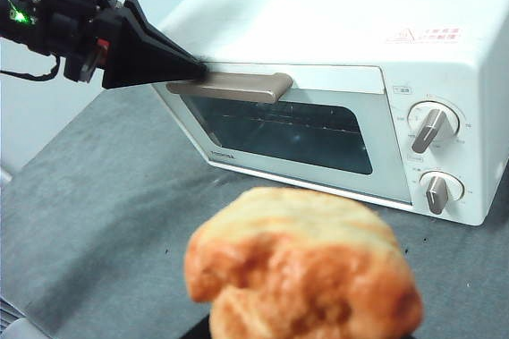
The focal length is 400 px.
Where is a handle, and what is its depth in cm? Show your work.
Location: (233, 85)
Edges: (229, 74), (229, 100)
Apparent span = 100 - 74 = 26 px
True span ≈ 2.4 cm
Distance = focal length × true span / apparent span = 400 × 2.4 / 26 = 36.9 cm
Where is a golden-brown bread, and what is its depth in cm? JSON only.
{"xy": [303, 297], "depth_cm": 7.7}
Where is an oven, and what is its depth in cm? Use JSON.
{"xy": [376, 109], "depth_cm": 31.1}
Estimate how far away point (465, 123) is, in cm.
27.7
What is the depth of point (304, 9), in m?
0.351
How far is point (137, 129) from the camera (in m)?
0.746
